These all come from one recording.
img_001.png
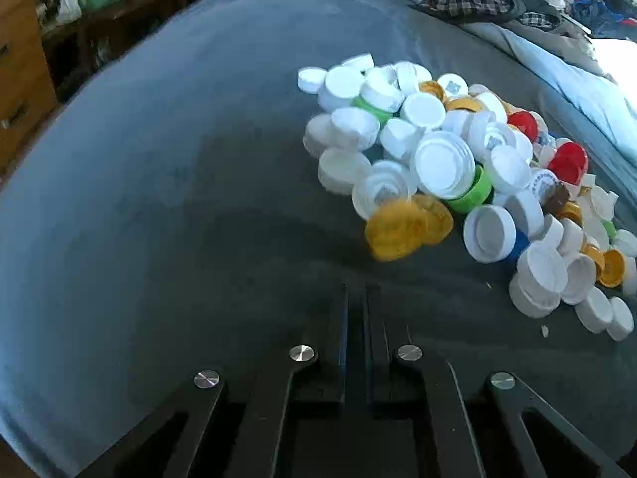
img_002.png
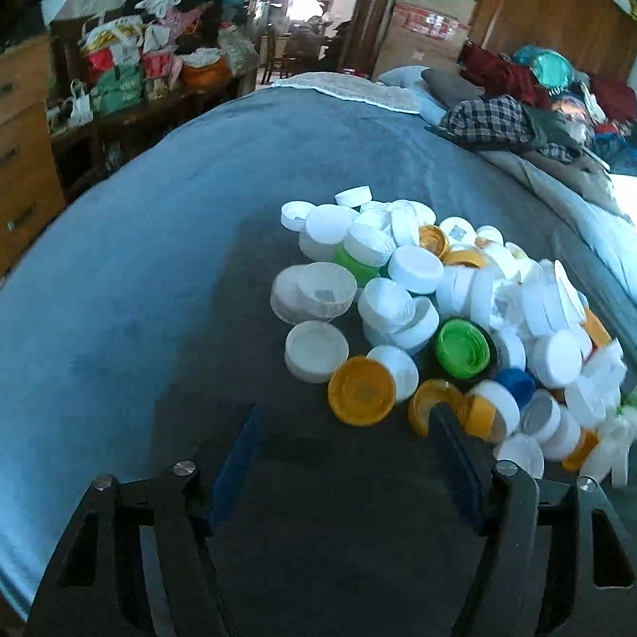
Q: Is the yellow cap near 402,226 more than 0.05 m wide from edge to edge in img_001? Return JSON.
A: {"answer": false}
